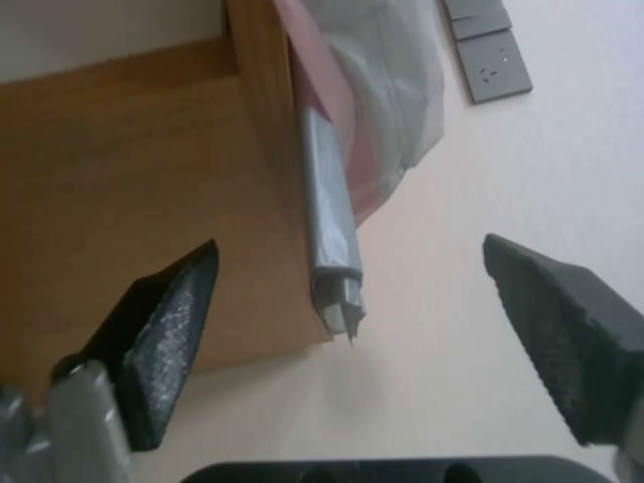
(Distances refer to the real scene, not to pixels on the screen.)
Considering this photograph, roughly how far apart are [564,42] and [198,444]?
673 millimetres

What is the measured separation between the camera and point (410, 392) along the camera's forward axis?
0.370 metres

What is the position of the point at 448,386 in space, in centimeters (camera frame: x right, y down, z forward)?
(14.2, 12.3, 37.0)

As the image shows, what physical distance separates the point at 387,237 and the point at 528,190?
0.201m

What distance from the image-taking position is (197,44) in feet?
0.321

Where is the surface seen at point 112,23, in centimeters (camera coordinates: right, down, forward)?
(-6.5, -5.0, 9.8)

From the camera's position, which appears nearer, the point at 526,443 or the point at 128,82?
the point at 128,82

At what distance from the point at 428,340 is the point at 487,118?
0.864ft

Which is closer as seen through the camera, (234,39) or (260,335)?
(234,39)

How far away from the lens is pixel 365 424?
0.364 metres

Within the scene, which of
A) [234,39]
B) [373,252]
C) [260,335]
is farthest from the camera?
[373,252]

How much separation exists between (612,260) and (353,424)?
0.359 metres

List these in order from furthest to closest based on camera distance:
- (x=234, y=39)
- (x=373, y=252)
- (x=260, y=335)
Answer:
(x=373, y=252), (x=260, y=335), (x=234, y=39)

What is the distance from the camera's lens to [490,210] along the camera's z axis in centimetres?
43.0

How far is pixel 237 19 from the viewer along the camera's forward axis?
0.094 meters

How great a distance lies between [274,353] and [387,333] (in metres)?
0.134

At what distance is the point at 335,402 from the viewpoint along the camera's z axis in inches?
14.65

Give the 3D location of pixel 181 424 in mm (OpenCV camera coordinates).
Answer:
(-166, 161, 379)

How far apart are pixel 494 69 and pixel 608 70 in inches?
6.62

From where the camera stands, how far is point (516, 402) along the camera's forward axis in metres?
0.362

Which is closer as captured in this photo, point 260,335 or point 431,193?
point 260,335

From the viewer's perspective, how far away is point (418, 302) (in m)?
0.399

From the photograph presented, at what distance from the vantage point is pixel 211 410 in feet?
1.248
